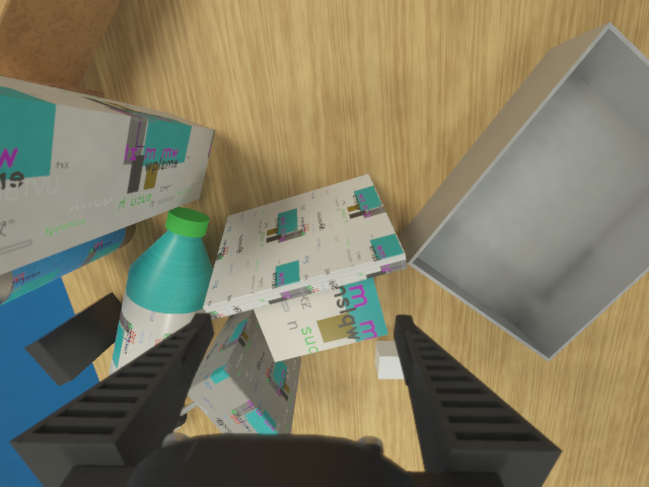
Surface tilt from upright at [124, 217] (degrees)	0 deg
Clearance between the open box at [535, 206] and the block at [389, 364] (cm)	8 centimeters
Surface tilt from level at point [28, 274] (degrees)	90 deg
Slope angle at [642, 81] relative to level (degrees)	90 deg
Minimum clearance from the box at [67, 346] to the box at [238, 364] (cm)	9 centimeters
